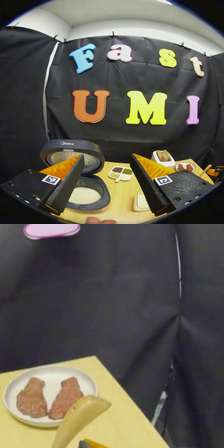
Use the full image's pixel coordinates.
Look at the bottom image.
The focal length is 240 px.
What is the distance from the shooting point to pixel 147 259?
79.2 centimetres

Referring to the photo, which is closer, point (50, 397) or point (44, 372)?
point (50, 397)

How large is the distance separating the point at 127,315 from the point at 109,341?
0.121 meters

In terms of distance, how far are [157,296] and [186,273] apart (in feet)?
0.521

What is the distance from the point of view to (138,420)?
0.426 metres

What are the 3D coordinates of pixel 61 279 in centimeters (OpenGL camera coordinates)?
(-14.1, 19.2, -68.2)

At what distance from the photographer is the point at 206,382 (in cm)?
85.4

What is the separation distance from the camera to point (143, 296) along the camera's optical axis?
0.829 metres

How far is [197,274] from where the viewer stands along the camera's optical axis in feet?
2.598

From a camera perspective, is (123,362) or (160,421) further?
(160,421)

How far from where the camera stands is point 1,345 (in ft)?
2.142

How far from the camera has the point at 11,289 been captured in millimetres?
621

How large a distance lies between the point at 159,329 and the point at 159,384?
0.947 ft

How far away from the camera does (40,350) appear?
2.352ft

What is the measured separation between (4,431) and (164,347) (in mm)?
719

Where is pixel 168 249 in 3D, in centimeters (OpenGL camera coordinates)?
(24.1, 35.6, -81.8)

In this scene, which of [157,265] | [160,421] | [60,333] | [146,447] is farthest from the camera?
[160,421]

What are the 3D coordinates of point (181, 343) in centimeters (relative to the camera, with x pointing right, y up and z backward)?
(28.9, -2.8, -93.1)

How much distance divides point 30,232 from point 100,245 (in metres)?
0.220

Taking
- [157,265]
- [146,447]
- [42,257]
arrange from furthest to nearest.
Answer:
[157,265] → [42,257] → [146,447]

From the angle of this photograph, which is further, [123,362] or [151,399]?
[151,399]

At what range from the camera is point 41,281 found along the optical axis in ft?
2.147

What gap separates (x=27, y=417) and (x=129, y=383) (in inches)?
22.57
